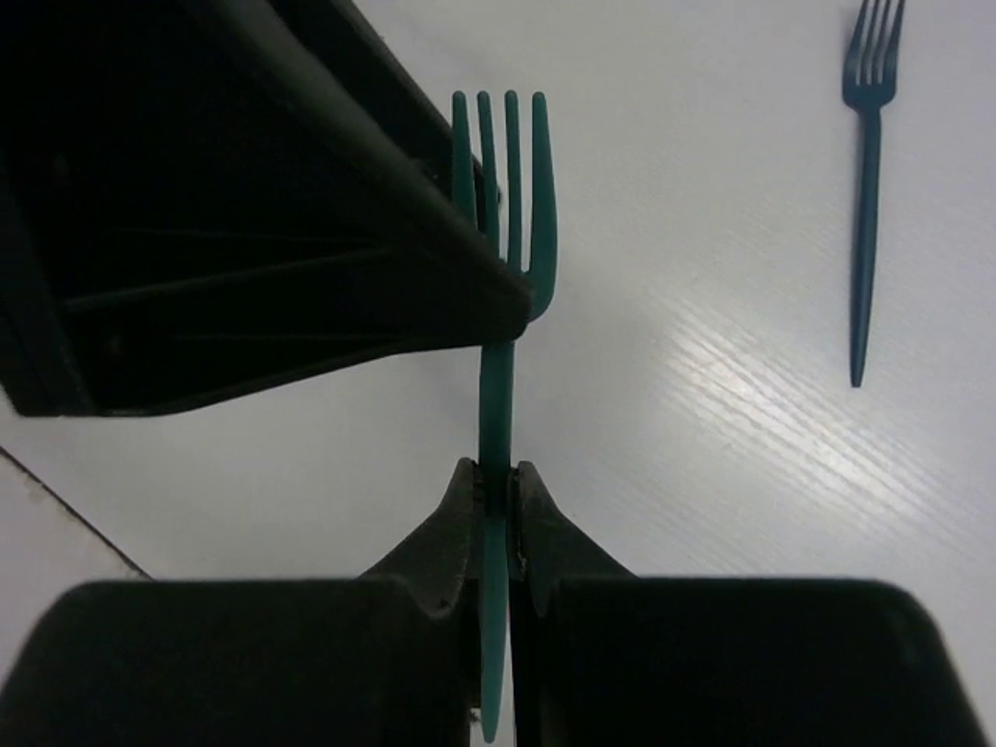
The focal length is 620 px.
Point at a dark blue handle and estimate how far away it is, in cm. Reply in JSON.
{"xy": [866, 234], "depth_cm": 28.1}
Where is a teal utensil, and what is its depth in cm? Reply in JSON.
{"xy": [495, 357], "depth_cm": 13.2}
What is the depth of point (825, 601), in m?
0.034
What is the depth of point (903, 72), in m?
0.279
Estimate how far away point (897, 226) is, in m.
0.282
